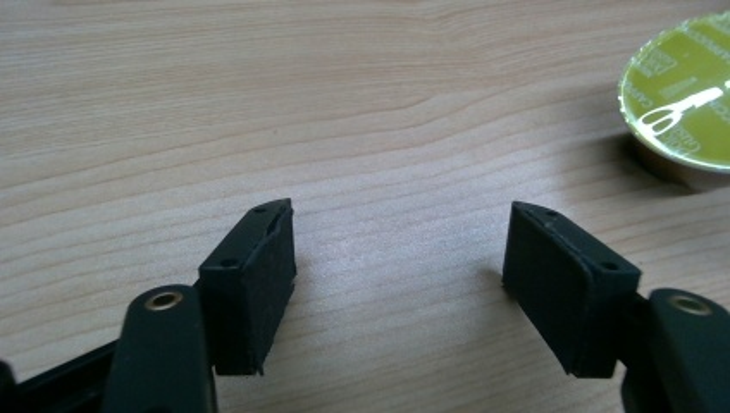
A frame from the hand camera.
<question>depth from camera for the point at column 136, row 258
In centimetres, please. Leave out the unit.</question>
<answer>10.8</answer>
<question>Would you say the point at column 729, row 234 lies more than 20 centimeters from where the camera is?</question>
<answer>No.</answer>
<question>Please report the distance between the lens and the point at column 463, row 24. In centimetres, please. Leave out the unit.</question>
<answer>16.7</answer>
